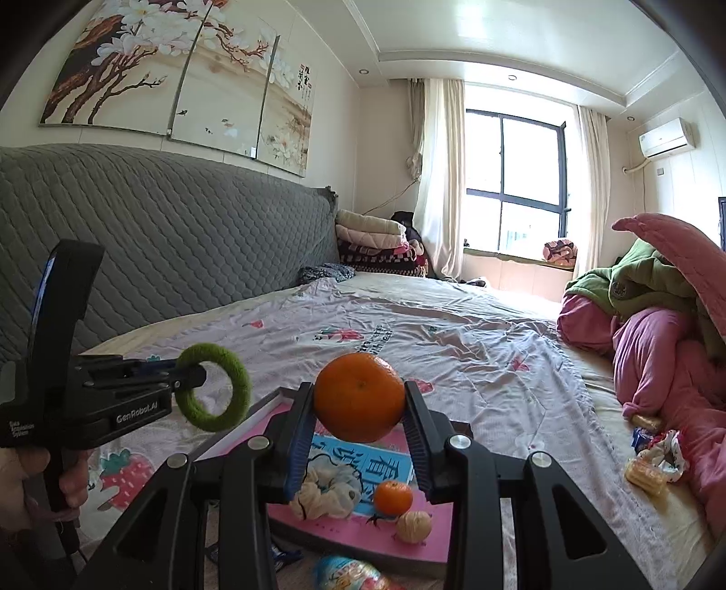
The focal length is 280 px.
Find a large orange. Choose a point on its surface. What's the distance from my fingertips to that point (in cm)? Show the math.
Where the fingertips would meet: pixel (362, 394), depth ~ 12.9 cm
Large orange: pixel (359, 390), depth ~ 10.4 cm
Ahead = object depth - fingertip depth = 10.4 - 12.9 = -2.5 cm
Right of the fingertips ~ -0.2 cm
Down from the fingertips ~ -0.9 cm
Straight-line distance = sqrt(ahead**2 + right**2 + down**2) = sqrt((-2.5)**2 + (-0.2)**2 + (-0.9)**2) = 2.7 cm
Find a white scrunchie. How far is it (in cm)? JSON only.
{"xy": [325, 493], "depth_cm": 22.5}
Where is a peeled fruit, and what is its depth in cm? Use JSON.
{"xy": [414, 527], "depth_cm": 19.3}
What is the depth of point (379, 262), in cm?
201.6
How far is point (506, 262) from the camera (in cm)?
259.4
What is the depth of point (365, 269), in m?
2.051
